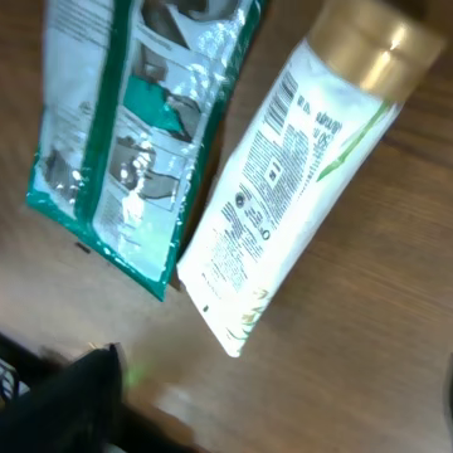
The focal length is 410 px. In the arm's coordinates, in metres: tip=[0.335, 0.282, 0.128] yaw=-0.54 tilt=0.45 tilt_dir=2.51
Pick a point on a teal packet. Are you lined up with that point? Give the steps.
Teal packet: pixel (144, 55)
Going straight down, the gripper lands at: (391, 204)
Offset right in the picture ≈ -0.132 m
Offset up in the picture ≈ 0.069 m
Picture right, in the arm's axes = (cos(yaw), sin(yaw)) = (cos(-0.54), sin(-0.54)) = (0.858, -0.514)
Picture up, in the arm's axes = (-sin(yaw), cos(yaw)) = (0.514, 0.858)
Move = offset right × picture right + offset up × picture up = -0.132 × (0.858, -0.514) + 0.069 × (0.514, 0.858) = (-0.078, 0.127) m
New position = tip + move = (0.335, 0.282) + (-0.078, 0.127) = (0.257, 0.409) m
Distance to move = √((-0.078)² + 0.127²) = 0.149 m
Lined up (within 0.02 m)? 0.149 ≥ 0.02, so no
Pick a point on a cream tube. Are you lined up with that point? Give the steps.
Cream tube: pixel (359, 63)
Going straight down, the gripper lands at: (391, 204)
Offset right in the picture ≈ -0.010 m
Offset up in the picture ≈ 0.067 m
Picture right, in the arm's axes = (cos(yaw), sin(yaw)) = (cos(-0.54), sin(-0.54)) = (0.858, -0.514)
Picture up, in the arm's axes = (-sin(yaw), cos(yaw)) = (0.514, 0.858)
Move = offset right × picture right + offset up × picture up = -0.010 × (0.858, -0.514) + 0.067 × (0.514, 0.858) = (0.026, 0.063) m
New position = tip + move = (0.335, 0.282) + (0.026, 0.063) = (0.361, 0.345) m
Distance to move = √(0.026² + 0.063²) = 0.068 m
Lined up (within 0.02 m)? 0.068 ≥ 0.02, so no
